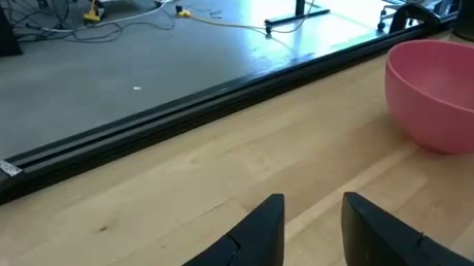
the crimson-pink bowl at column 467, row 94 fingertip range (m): 0.351
